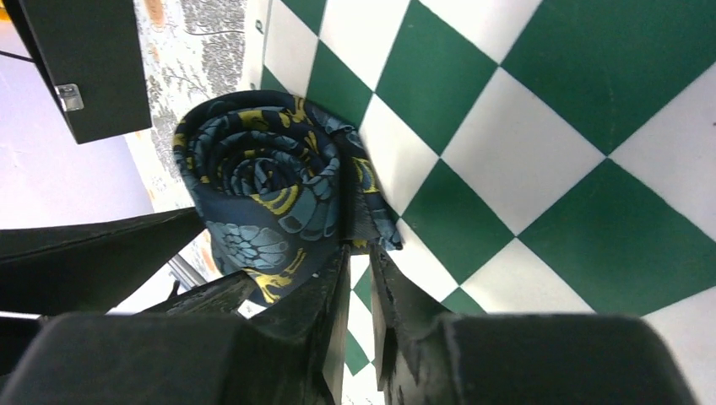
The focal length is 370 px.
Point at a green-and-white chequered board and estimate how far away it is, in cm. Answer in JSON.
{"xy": [528, 105], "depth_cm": 9.9}
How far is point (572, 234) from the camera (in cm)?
10.3
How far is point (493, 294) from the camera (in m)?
0.133
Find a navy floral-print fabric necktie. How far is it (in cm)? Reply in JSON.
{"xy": [277, 172], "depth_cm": 17.7}
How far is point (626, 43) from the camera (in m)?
0.079
